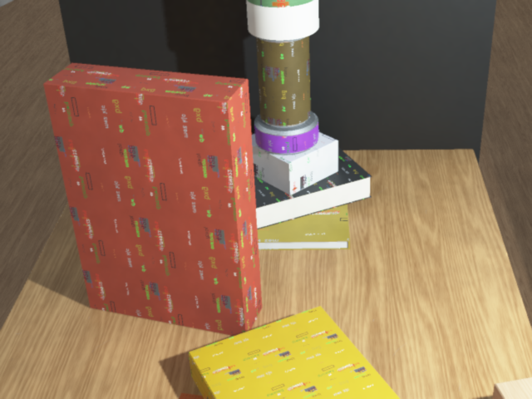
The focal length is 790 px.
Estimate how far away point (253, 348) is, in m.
0.812
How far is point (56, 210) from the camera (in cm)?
229.9
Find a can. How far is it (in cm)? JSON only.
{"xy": [283, 81], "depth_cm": 98.5}
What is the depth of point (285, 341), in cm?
82.0
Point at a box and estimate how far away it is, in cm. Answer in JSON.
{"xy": [160, 193], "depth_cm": 80.8}
